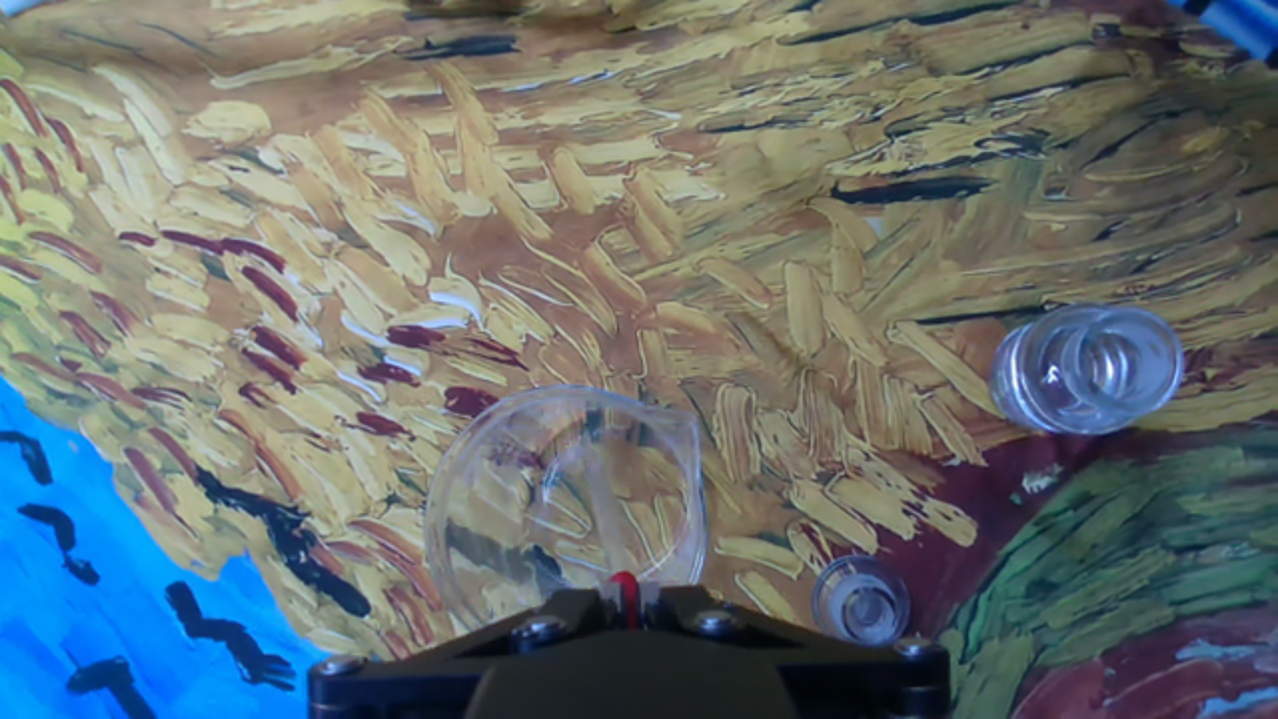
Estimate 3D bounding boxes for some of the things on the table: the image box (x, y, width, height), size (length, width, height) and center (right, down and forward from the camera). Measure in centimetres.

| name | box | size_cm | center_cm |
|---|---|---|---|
| small clear glass vial | [990, 306, 194, 129] | [4.3, 4.2, 7.5] | [15.4, 0.6, 32.8] |

